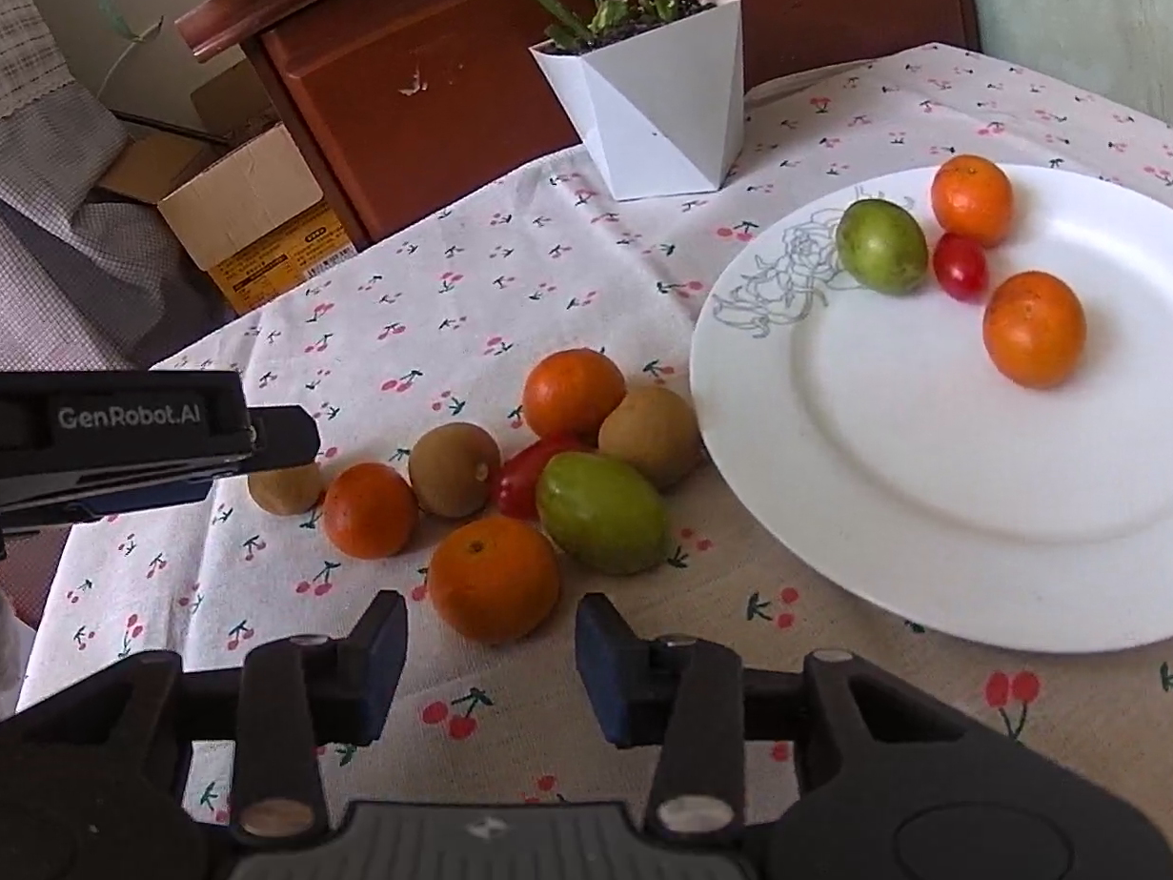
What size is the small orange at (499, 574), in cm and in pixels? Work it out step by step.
Actual span ≈ 3.2 cm
Endpoints: (449, 625), (540, 533)
Span in the image = √((540 - 449)² + (625 - 533)²) = 129 px
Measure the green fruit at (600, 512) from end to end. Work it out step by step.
Actual span ≈ 3.6 cm
Endpoints: (537, 484), (667, 542)
Span in the image = √((667 - 537)² + (542 - 484)²) = 142 px
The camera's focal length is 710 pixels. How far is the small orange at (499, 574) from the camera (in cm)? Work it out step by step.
Depth = focal length × actual span / span in the image = 710 × 3.2 / 129 = 17.6 cm
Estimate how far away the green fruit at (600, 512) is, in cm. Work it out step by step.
Depth = focal length × actual span / span in the image = 710 × 3.6 / 142 = 18.0 cm
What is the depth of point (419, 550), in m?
0.21
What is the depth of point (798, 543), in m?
0.15
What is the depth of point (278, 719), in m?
0.07
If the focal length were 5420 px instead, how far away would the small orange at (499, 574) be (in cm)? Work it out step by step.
Depth = focal length × actual span / span in the image = 5420 × 3.2 / 129 = 134.4 cm
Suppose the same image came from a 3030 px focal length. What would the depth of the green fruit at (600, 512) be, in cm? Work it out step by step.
Depth = focal length × actual span / span in the image = 3030 × 3.6 / 142 = 76.8 cm
